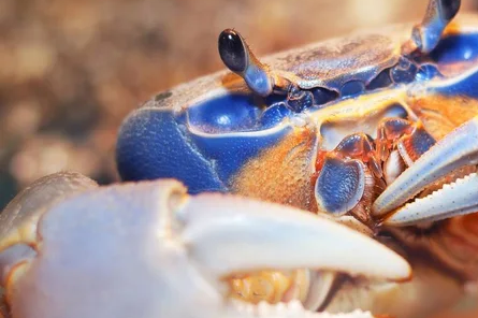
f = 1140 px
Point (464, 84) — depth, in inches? Around 6.6in.
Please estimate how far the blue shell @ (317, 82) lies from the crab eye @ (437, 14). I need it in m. Around 0.021m.
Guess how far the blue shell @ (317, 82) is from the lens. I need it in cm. Around 16.1cm.
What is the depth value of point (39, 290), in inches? Around 5.5in.
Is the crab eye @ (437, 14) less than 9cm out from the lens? Nope.
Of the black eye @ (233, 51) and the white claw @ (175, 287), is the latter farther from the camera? Nope.
